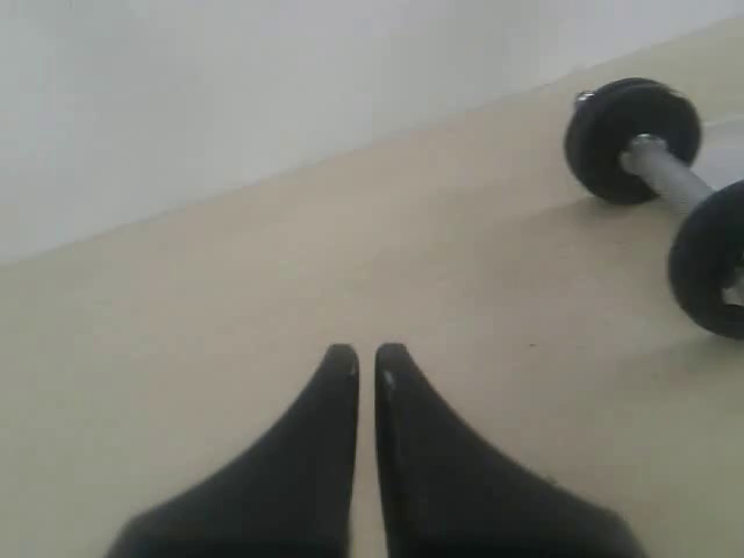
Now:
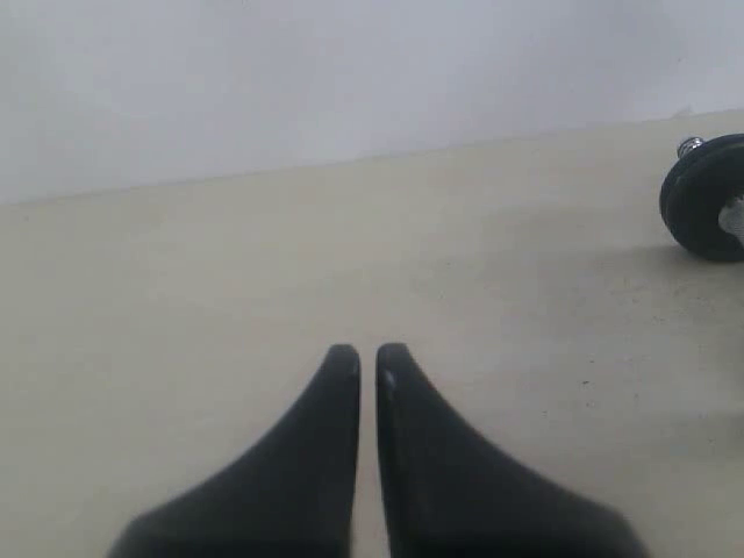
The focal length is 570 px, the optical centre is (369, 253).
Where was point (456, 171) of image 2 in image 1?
[374, 168]
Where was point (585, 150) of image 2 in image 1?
[492, 123]
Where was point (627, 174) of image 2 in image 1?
[534, 138]
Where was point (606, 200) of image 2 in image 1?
[519, 167]
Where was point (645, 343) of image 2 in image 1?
[577, 296]
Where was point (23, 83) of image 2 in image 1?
out of view
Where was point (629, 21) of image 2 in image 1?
out of view
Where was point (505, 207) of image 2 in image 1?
[426, 194]
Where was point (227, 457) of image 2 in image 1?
hidden
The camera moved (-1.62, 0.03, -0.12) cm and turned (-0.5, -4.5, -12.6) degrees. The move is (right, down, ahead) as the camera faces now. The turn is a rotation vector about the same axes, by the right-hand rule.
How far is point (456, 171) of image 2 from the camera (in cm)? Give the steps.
Match in image 1: (374, 168)
Lens distortion: small
With the camera's turn undone = (374, 168) rotated by (0.5, 4.5, 12.6) degrees = (438, 171)
Parallax in x = 438 - 456 = -18 px
Pixels from centre = 438 - 369 = 69 px
Depth = (focal length · move right - pixels from centre · move ahead) / parallax = (570 · (-1.62) - 69 · (-0.12)) / (-18) = (-923.4 - (-8.28)) / (-18) = -915.12 / (-18) = 50.8 cm
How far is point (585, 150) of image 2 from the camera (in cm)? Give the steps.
Match in image 1: (492, 123)
Lens distortion: small
With the camera's turn undone = (492, 123) rotated by (0.5, 4.5, 12.6) degrees = (567, 151)
Parallax in x = 567 - 585 = -18 px
Pixels from centre = 567 - 369 = 198 px
Depth = (focal length · move right - pixels from centre · move ahead) / parallax = (570 · (-1.62) - 198 · (-0.12)) / (-18) = (-923.4 - (-23.76)) / (-18) = -899.64 / (-18) = 50.0 cm
